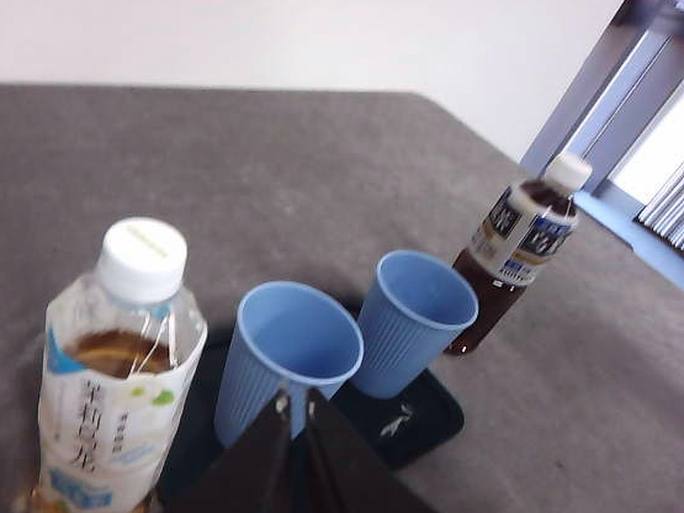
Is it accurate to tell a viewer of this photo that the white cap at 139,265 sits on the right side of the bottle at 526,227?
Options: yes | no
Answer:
no
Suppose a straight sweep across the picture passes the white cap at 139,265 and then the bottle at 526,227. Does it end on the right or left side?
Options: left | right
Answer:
right
